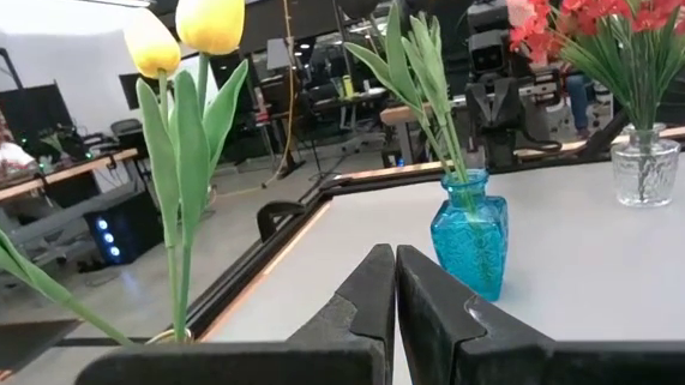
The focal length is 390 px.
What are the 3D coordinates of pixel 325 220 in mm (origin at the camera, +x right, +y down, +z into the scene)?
(-30, 51, 714)

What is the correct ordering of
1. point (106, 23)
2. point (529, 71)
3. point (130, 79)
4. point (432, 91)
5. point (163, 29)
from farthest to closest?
point (106, 23) > point (130, 79) > point (529, 71) > point (432, 91) > point (163, 29)

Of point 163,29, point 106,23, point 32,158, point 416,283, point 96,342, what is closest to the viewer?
point 416,283

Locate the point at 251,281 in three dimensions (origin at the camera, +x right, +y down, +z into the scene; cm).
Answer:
(-12.9, 12.6, 55.6)

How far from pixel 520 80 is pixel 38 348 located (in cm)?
285.6

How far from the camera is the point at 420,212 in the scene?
63.9 centimetres

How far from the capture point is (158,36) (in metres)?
0.268

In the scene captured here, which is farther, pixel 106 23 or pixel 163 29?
pixel 106 23

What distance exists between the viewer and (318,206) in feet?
2.591

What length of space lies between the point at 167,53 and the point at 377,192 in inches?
22.25

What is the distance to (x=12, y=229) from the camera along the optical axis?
2.740m

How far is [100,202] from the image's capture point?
10.684ft

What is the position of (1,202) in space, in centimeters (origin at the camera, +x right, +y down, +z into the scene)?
(-228.2, 6.5, 267.3)

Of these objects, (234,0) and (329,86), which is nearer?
(234,0)

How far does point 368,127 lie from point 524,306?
4.697 m

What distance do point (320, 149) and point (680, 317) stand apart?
4.872m

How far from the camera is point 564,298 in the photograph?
1.180ft

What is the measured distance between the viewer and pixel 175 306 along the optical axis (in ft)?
0.776

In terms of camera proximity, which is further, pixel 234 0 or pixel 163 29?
pixel 163 29

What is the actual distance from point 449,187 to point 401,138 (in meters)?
1.776

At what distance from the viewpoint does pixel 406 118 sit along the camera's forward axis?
1976 mm

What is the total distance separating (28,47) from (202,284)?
301.6 centimetres

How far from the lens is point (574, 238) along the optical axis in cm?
45.4
